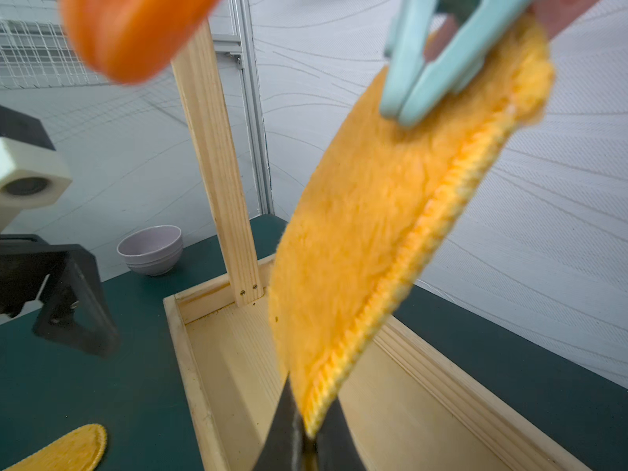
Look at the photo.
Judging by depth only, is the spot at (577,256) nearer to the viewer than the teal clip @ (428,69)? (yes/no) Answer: No
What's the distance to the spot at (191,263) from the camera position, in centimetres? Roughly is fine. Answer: I'd say 55 centimetres.
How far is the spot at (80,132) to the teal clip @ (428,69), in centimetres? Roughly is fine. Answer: About 62 centimetres apart.
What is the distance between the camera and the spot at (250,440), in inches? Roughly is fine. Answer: Roughly 11 inches.
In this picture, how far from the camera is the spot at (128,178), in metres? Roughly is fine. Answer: The spot at (128,178) sits about 0.53 metres away.
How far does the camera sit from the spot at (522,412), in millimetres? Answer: That's 301 millimetres.
